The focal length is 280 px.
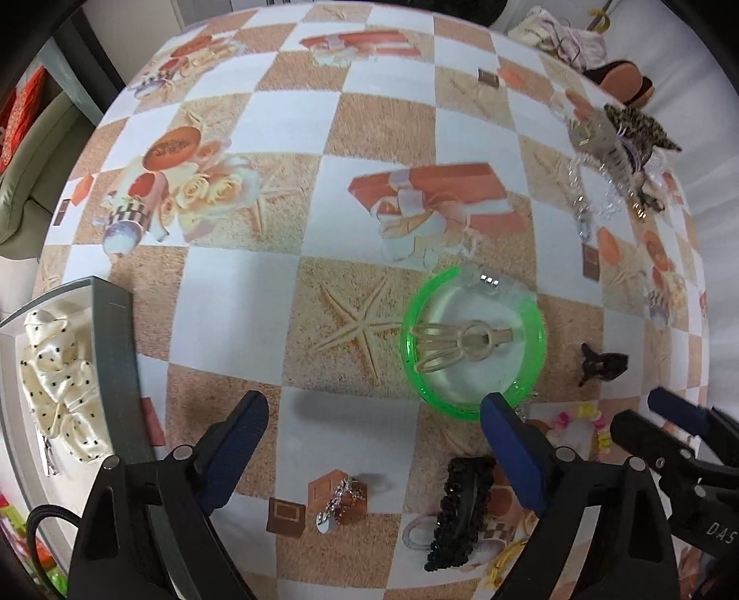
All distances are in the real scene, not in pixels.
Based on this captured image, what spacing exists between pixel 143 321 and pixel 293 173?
12.1cm

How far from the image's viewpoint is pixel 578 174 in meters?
0.167

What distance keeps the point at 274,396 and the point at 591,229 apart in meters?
0.237

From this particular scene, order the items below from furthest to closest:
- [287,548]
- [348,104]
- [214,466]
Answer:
[348,104]
[287,548]
[214,466]

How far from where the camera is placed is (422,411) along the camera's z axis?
5.23 inches

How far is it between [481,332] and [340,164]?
121 mm

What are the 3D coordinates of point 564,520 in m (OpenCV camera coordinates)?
(0.043, 0.046, 0.040)

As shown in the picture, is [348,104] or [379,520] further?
[348,104]

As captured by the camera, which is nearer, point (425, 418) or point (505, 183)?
point (425, 418)

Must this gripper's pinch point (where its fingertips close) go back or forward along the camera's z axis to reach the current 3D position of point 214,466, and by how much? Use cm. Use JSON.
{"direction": "back", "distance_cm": 6.6}

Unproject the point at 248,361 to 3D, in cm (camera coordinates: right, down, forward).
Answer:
(-6.0, 2.2, 12.8)

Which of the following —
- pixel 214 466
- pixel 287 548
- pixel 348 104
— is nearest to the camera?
pixel 214 466

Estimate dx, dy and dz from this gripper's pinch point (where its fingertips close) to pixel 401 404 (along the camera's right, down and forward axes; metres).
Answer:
(0.014, 0.008, 0.002)

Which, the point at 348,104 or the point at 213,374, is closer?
the point at 213,374

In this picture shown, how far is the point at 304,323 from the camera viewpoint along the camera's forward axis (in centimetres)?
13.3

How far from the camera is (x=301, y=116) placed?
148mm

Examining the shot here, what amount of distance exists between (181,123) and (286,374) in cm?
20.1

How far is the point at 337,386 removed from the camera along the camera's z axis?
5.14 inches

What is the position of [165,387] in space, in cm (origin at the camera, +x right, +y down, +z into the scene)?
(-11.2, 3.9, 12.1)

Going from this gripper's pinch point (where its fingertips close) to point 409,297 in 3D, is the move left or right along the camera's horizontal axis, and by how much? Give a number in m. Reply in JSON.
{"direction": "right", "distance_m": 0.018}

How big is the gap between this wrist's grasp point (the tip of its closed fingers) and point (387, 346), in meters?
0.022

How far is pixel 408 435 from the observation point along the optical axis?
13.1cm

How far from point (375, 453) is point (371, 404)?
0.026 meters

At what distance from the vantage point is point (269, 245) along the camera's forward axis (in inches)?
5.36

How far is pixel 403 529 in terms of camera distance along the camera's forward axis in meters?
0.123

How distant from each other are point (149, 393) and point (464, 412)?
0.168 metres

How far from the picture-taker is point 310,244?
0.453 ft
